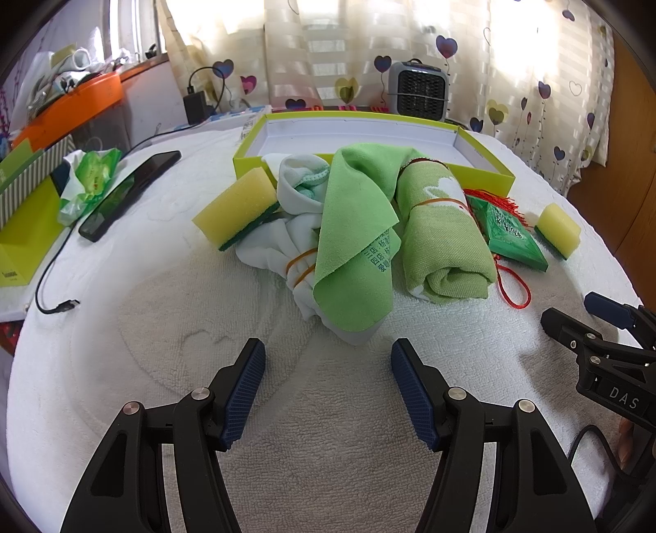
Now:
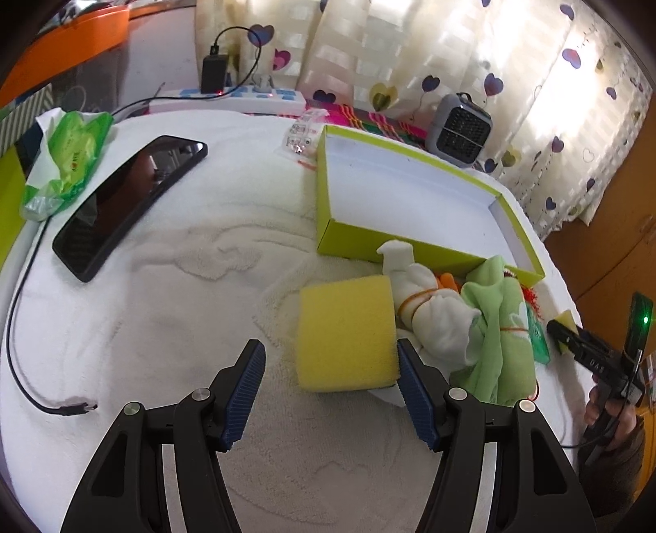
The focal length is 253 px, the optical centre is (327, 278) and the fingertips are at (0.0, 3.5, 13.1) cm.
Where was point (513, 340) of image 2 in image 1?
[430, 209]
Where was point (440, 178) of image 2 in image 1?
[386, 129]
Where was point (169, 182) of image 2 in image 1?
[153, 176]
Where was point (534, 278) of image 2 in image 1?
[499, 178]
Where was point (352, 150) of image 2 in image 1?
[293, 127]
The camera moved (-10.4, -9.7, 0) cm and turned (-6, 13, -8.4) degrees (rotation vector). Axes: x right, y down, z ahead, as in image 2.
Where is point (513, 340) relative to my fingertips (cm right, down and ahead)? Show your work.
Match in image 1: (430, 209)
Lens distortion: too large to triangulate
Depth ~ 14.9 cm
Right of the camera ~ 14.0 cm
Down from the camera ~ 4.6 cm
From the fingertips = (right, down, depth) - fingertips = (14.0, 4.6, 14.9) - (0.0, 3.5, 13.1) = (14.0, 1.1, 1.8) cm
Between the fingers? no
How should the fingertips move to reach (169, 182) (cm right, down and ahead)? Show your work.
Match in image 1: (153, 176)
Lens distortion: too large to triangulate
Depth ~ 16.9 cm
Right of the camera ~ -13.1 cm
Down from the camera ~ -8.0 cm
From the fingertips = (right, down, depth) - fingertips = (-13.1, -8.0, 16.9) - (0.0, 3.5, 13.1) = (-13.1, -11.5, 3.8) cm
Between the fingers? no
